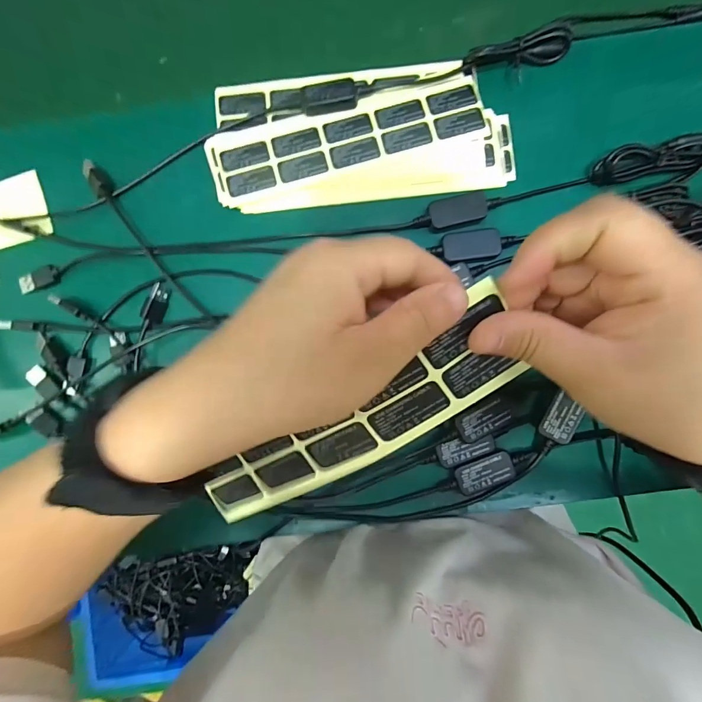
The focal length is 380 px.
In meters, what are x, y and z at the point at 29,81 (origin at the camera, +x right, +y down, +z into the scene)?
(-0.374, -0.314, 0.437)

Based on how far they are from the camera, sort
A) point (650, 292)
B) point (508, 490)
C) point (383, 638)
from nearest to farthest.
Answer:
point (650, 292), point (383, 638), point (508, 490)

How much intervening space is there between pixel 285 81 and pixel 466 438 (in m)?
0.304

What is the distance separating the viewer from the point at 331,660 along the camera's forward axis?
145 millimetres

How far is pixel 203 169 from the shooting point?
28.7cm

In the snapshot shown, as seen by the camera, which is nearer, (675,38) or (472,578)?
(472,578)

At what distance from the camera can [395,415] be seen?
17.6cm

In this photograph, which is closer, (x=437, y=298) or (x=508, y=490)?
(x=437, y=298)

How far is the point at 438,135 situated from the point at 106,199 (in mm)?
257

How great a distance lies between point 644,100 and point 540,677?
41.7cm

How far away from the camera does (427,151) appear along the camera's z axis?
283 millimetres

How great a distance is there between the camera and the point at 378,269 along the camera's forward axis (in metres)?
0.137

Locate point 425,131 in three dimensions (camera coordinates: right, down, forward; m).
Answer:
(0.056, -0.166, 0.282)

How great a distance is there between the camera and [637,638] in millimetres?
152

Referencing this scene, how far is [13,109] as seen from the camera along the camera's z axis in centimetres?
41.6

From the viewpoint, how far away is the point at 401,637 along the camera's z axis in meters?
0.156

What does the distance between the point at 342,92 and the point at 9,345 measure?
1.100 feet

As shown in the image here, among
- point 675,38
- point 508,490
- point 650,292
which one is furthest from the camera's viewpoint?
point 675,38

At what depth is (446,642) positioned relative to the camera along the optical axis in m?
0.165

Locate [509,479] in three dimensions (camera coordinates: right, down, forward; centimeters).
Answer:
(11.3, 9.1, 26.6)

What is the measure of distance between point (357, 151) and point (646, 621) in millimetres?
316

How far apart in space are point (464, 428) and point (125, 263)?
11.96 inches
